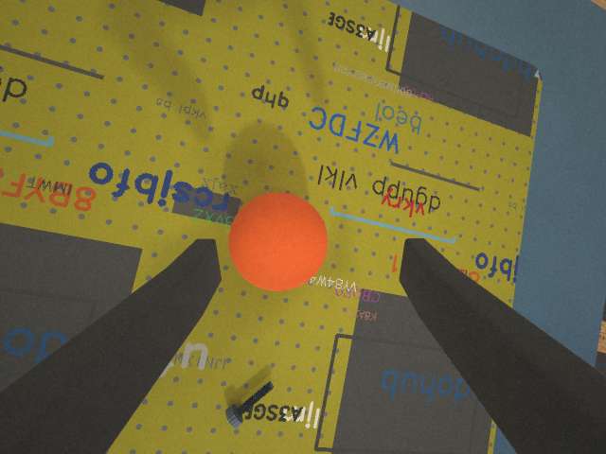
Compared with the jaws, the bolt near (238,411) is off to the left.
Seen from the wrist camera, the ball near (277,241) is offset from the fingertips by 18 millimetres to the left.
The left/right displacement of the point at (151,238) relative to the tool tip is 115 millimetres to the left.
